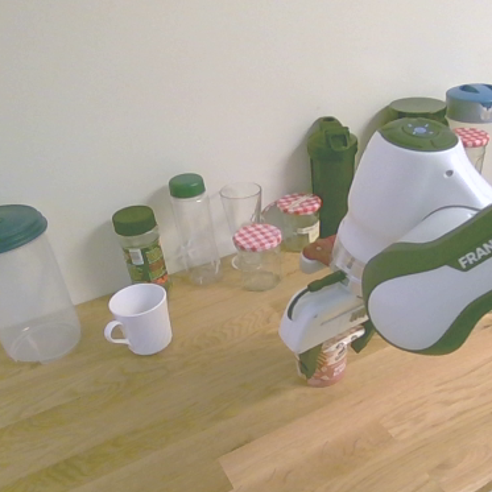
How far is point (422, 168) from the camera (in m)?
0.440
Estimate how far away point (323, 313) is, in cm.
55.4
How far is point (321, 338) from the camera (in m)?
0.596
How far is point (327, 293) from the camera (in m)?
0.555
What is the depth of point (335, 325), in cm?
59.5
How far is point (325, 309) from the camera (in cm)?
54.9
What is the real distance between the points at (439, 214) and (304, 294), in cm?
15.7
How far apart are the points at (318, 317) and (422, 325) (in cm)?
16.9
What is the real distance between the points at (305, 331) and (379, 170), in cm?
18.9
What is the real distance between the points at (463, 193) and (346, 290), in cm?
16.7
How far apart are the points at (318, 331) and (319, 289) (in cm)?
6.0
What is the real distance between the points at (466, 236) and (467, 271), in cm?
2.4
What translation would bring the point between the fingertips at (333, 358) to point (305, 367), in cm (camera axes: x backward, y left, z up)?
3.2, 3.8, -0.9
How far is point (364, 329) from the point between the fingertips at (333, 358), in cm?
6.0
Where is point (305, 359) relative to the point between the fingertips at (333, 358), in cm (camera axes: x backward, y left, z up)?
4.8, 3.8, 0.3
